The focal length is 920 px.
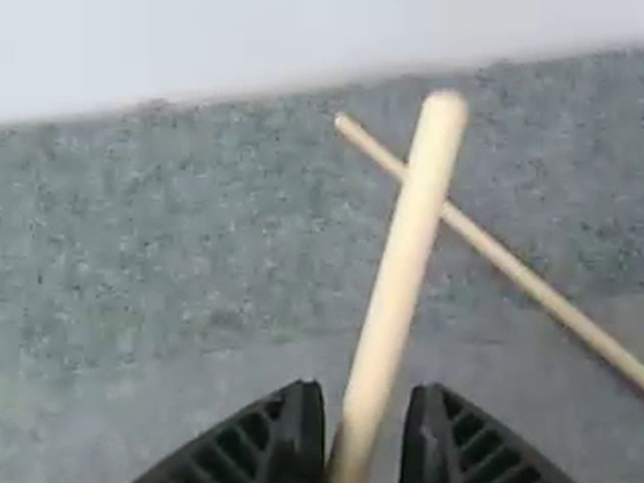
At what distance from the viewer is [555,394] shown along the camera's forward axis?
308mm

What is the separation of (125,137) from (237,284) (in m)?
0.080

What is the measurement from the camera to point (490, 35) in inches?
14.50

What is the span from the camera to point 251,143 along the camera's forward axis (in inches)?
14.19

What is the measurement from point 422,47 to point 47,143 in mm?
153

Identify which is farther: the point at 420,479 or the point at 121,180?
the point at 121,180

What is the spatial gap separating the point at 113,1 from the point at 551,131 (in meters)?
0.170

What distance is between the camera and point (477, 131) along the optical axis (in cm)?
35.5

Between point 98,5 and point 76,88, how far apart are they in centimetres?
4.3

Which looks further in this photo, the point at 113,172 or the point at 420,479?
the point at 113,172

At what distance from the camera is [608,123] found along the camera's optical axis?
35.1cm

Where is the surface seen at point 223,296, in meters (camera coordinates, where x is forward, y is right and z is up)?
(0.333, -0.035, -0.020)

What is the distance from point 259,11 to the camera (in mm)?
353

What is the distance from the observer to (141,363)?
325 mm

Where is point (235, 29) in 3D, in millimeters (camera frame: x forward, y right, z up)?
(359, -33, 81)

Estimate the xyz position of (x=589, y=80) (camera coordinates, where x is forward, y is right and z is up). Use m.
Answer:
(0.360, 0.105, 0.063)

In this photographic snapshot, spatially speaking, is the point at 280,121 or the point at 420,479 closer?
the point at 420,479

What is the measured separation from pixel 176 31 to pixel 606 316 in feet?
0.627

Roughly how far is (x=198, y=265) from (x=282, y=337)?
42 mm

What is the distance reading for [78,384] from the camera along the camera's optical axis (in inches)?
12.75

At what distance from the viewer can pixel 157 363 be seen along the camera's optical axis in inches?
12.76
